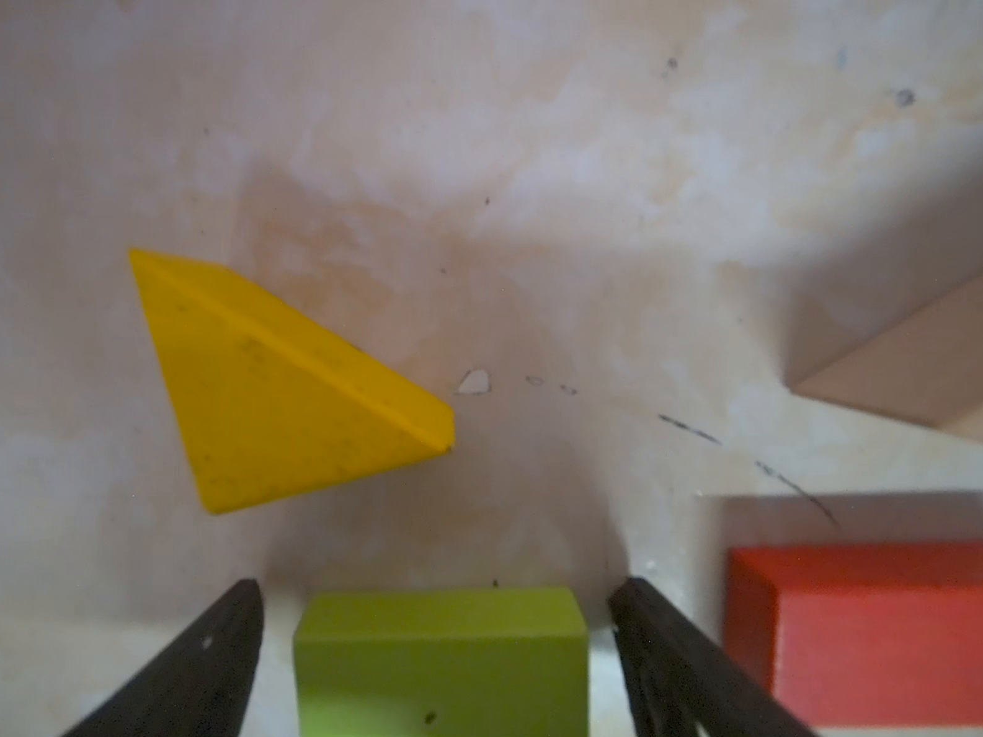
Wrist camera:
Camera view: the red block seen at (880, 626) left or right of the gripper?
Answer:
right
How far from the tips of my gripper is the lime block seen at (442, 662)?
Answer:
0.012 m
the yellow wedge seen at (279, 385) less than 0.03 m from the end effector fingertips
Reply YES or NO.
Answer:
NO
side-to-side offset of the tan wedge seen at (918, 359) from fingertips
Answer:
right: 0.085 m
